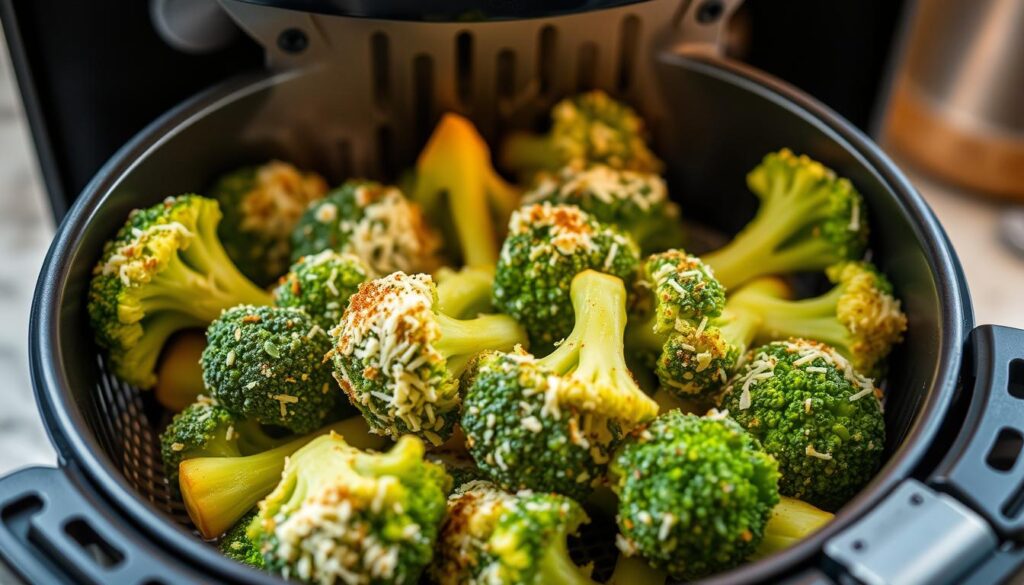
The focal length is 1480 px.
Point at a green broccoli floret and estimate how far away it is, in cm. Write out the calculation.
Location: (558, 400)
Edges: (499, 484), (624, 287)
Apparent span = √((624 − 499)² + (484 − 287)²) = 233 px
Real span ≈ 5.2 cm
Distance from the camera = focal length × real span / apparent span = 1480 × 5.2 / 233 = 33.0 cm
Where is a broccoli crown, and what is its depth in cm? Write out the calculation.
Location: (162, 283)
Edges: (111, 365), (215, 201)
Apparent span = √((215 − 111)² + (365 − 201)²) = 194 px
Real span ≈ 4.9 cm
Distance from the camera = focal length × real span / apparent span = 1480 × 4.9 / 194 = 37.4 cm
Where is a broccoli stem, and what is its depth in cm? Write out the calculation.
Location: (248, 477)
Edges: (186, 506), (365, 426)
Apparent span = √((365 − 186)² + (506 − 426)²) = 196 px
Real span ≈ 4.7 cm
Distance from the camera = focal length × real span / apparent span = 1480 × 4.7 / 196 = 35.5 cm
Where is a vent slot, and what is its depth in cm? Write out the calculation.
Location: (423, 95)
Edges: (423, 53), (423, 142)
Apparent span = 142 − 53 = 89 px
Real span ≈ 2.6 cm
Distance from the camera = focal length × real span / apparent span = 1480 × 2.6 / 89 = 43.2 cm
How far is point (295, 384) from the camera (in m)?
0.358
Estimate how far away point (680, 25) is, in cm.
41.3
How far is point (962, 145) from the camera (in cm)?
51.1
